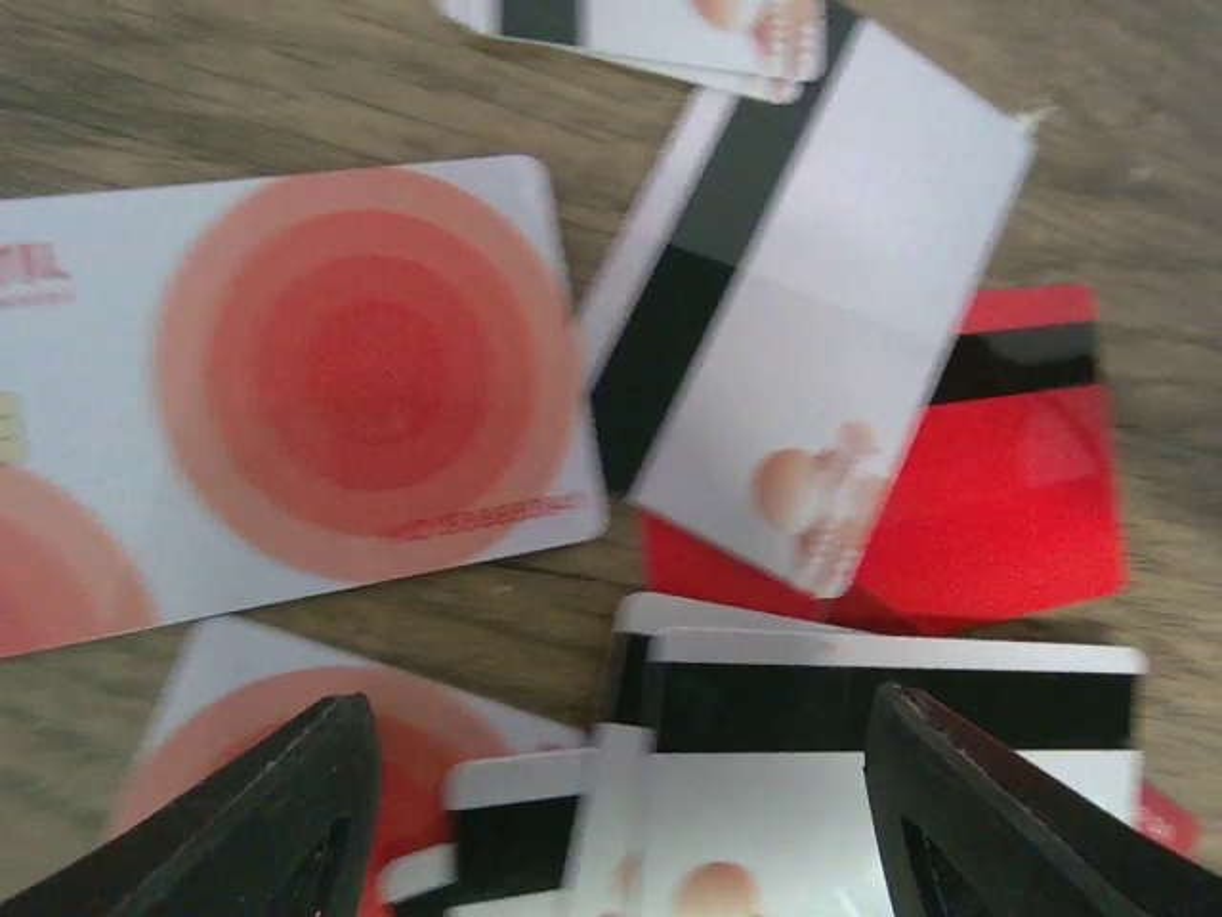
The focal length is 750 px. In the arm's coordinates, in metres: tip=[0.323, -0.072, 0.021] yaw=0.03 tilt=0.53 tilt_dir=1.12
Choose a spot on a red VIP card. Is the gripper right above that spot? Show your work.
Red VIP card: pixel (999, 524)
Where the gripper would land: (607, 718)
Offset right in the picture ≈ 0.068 m
Offset up in the picture ≈ 0.025 m
Picture right, in the arm's axes = (cos(yaw), sin(yaw)) = (cos(0.03), sin(0.03)) = (1.000, 0.030)
Picture up, in the arm's axes = (-sin(yaw), cos(yaw)) = (-0.030, 1.000)
Move = offset right · picture right + offset up · picture up = 0.068 · (1.000, 0.030) + 0.025 · (-0.030, 1.000) = (0.067, 0.027) m
Target = tip + move = (0.323, -0.072) + (0.067, 0.027) = (0.390, -0.045) m
Length of the move = √(0.067² + 0.027²) = 0.072 m
Lined up (within 0.02 m)? 0.072 ≥ 0.02, so no
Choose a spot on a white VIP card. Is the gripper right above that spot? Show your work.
White VIP card: pixel (757, 807)
Where the gripper would land: (607, 718)
Offset right in the picture ≈ 0.022 m
Offset up in the picture ≈ -0.015 m
Picture right, in the arm's axes = (cos(yaw), sin(yaw)) = (cos(0.03), sin(0.03)) = (1.000, 0.030)
Picture up, in the arm's axes = (-sin(yaw), cos(yaw)) = (-0.030, 1.000)
Move = offset right · picture right + offset up · picture up = 0.022 · (1.000, 0.030) + (-0.015) · (-0.030, 1.000) = (0.022, -0.014) m
Target = tip + move = (0.323, -0.072) + (0.022, -0.014) = (0.345, -0.086) m
Length of the move = √(0.022² + (-0.014)²) = 0.026 m
Lined up (within 0.02 m)? 0.026 ≥ 0.02, so no
